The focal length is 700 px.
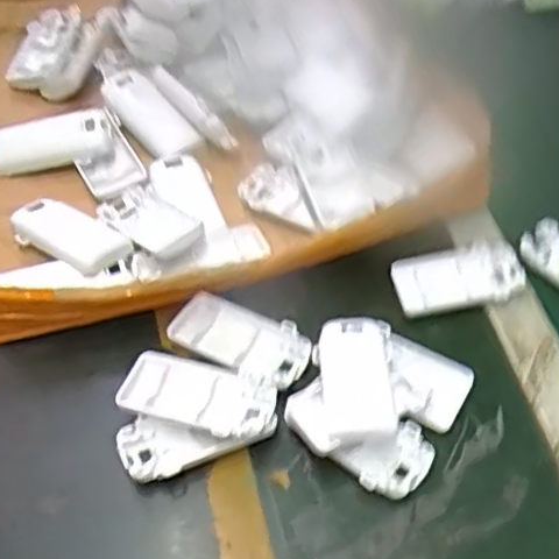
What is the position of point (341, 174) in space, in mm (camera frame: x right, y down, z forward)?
(51, -78, 569)

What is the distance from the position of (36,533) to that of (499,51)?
69.4 cm

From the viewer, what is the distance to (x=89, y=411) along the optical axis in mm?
451

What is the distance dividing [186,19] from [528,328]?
42.0cm

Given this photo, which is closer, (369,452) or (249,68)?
(369,452)

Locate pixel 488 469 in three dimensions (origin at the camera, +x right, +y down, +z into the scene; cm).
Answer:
(13.7, 12.5, 43.2)

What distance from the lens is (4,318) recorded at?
46.7cm

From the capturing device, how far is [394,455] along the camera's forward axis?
428 millimetres

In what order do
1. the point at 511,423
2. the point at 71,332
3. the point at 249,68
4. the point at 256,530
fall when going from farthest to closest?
the point at 249,68 → the point at 71,332 → the point at 511,423 → the point at 256,530

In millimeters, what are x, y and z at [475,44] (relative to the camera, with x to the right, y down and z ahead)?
(218, -249, 811)

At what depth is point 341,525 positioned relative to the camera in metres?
0.404

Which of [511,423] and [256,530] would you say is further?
[511,423]

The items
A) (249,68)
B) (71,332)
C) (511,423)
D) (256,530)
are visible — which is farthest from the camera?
(249,68)

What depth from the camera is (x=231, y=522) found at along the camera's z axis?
1.330ft

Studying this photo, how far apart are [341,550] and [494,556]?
0.094 metres

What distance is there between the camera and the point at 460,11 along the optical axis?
0.797m

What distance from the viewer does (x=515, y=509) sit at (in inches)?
16.26

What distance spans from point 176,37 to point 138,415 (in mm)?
383

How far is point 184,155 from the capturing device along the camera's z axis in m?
0.594

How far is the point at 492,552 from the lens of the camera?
39.3 cm

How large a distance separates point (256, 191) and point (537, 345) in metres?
0.251

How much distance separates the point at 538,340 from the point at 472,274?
0.241 ft
